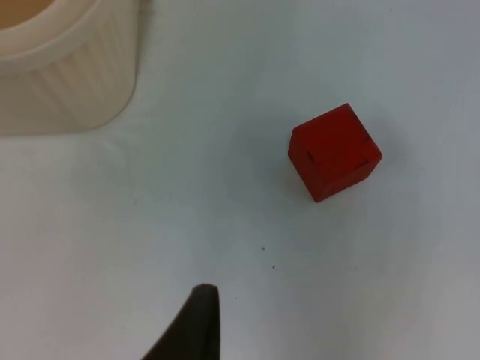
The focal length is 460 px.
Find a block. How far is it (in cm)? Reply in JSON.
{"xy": [334, 152], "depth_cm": 33.7}
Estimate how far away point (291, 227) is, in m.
0.374
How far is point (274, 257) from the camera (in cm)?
36.6
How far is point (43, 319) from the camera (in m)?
0.353
